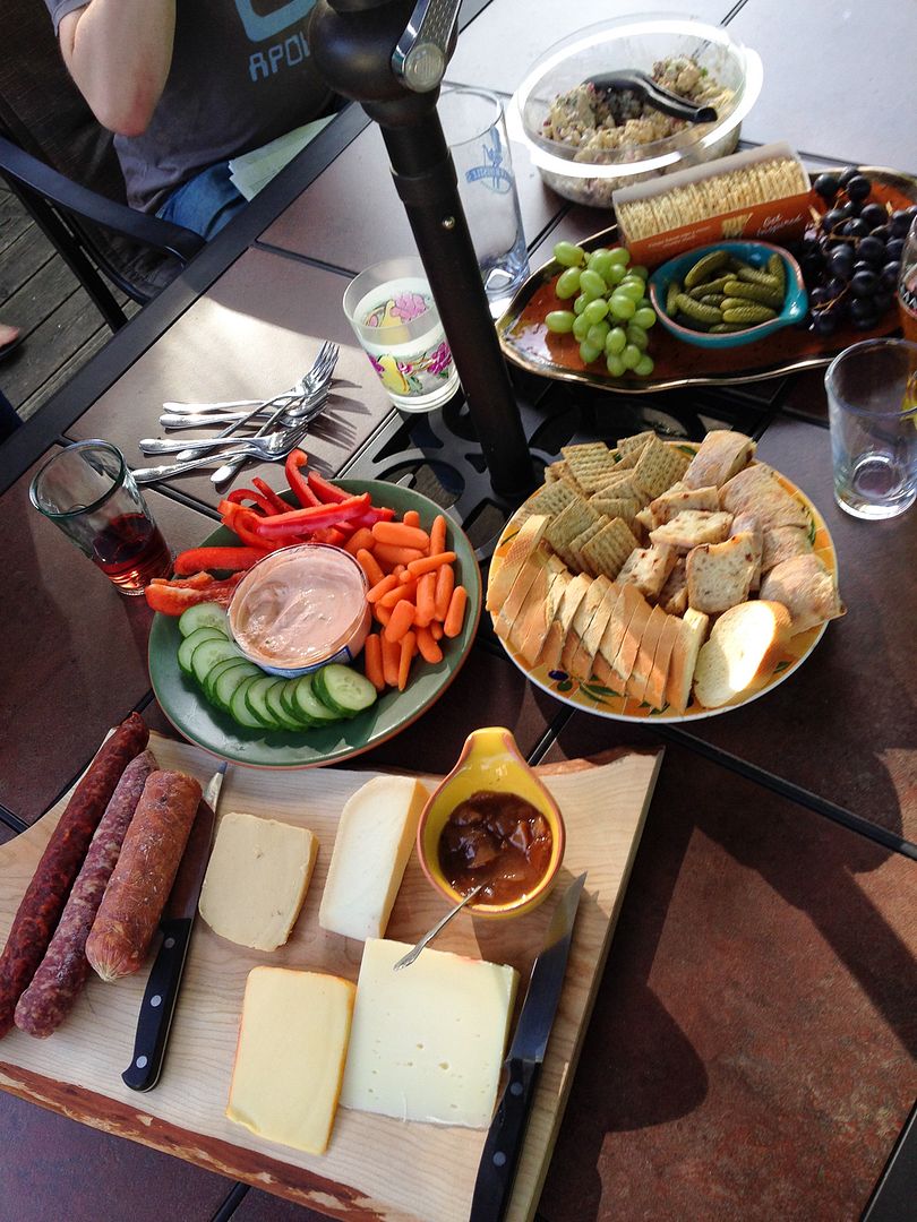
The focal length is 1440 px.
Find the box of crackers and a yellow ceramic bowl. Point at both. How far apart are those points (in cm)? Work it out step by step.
Box of crackers: pixel (717, 204), depth ≈ 115.6 cm
Yellow ceramic bowl: pixel (490, 775), depth ≈ 93.6 cm
Offset across the image ≈ 47.2 cm
Depth offset = 115.6 − 93.6 = 22.0 cm
Distance = √(offset across the image² + depth offset²) = √(47.2² + 22.0²) = 52.1 cm
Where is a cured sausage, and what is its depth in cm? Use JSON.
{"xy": [80, 912], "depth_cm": 99.5}
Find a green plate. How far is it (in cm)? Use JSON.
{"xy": [335, 733], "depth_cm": 104.1}
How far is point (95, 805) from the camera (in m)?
1.045
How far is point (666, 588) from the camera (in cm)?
98.7
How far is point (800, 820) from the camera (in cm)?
93.7
